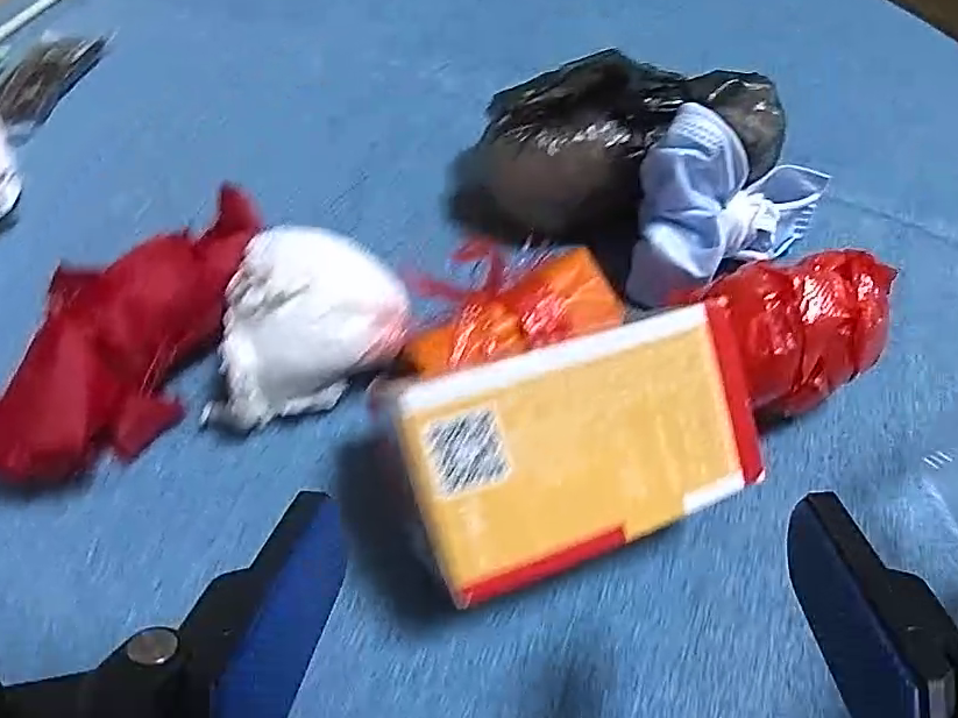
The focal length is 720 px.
### With the least rotation, the arm should get the white tissue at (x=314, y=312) off the edge of the image. Should the camera yaw left or right?
Right

### If air were blown at the white tissue from the photo's middle outward, which way would the white tissue be pushed, right or left?
Left

